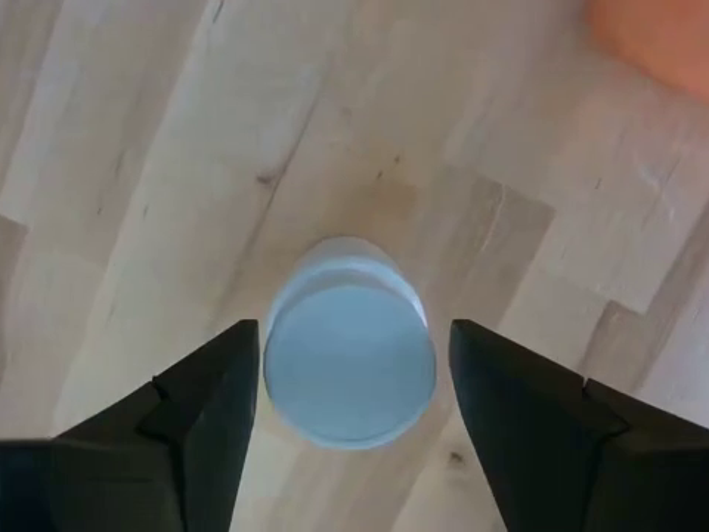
the spot at (439, 426) camera distance (centimetres): 18
the spot at (659, 89) distance from viewpoint (centimetres): 16
the spot at (133, 200) observed depth (centimetres): 16
camera depth of the spot at (117, 374) (centimetres): 17
distance the spot at (702, 55) to the spot at (117, 374) (centimetres): 22
depth at the spot at (146, 265) (centimetres): 16
distance camera to the spot at (702, 55) (centimetres): 16
the spot at (659, 89) ↔ the spot at (28, 185) distance (centimetres): 21
